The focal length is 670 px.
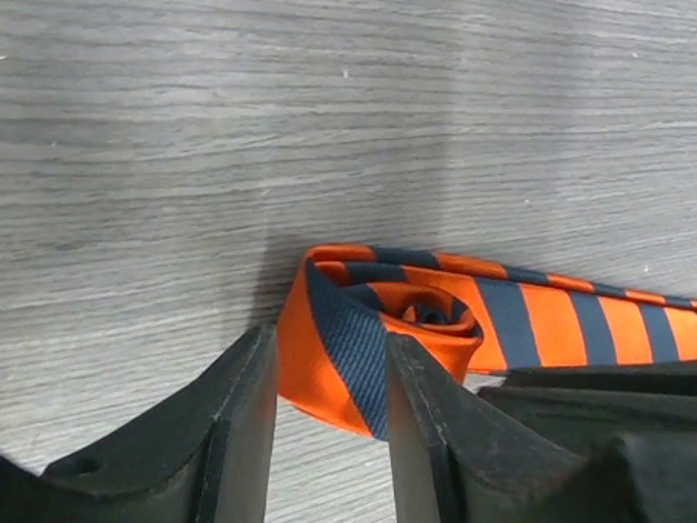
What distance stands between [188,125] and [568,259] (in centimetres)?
17.5

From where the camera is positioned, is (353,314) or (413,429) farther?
(353,314)

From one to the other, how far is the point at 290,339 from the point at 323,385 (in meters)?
0.017

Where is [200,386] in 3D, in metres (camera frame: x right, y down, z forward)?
(-0.023, 0.020, 0.105)

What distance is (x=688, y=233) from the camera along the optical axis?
331 millimetres

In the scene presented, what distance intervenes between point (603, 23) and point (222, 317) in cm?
18.2

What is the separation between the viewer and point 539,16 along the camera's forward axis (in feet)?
0.768

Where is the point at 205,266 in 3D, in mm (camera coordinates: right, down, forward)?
(-41, 2, 188)

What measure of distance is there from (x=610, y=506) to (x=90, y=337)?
0.161 meters

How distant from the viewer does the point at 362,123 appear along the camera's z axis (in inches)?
8.06

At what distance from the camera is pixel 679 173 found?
12.26 inches

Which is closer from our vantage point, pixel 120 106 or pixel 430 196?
pixel 120 106

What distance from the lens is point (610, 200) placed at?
0.287 metres

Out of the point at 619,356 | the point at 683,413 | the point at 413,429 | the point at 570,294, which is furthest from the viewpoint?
the point at 619,356

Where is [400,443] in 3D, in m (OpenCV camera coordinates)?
(0.008, 0.029, 0.107)

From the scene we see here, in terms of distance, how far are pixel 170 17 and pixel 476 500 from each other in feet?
0.485

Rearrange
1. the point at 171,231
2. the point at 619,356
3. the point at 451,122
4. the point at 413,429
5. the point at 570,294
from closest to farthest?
the point at 413,429
the point at 171,231
the point at 451,122
the point at 570,294
the point at 619,356

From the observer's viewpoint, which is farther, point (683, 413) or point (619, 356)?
point (619, 356)

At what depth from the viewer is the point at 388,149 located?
21.3 cm

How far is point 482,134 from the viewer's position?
0.234 m

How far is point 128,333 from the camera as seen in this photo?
180 mm

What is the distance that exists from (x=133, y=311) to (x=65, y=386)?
0.085 ft

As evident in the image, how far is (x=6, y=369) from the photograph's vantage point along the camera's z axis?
16.4cm
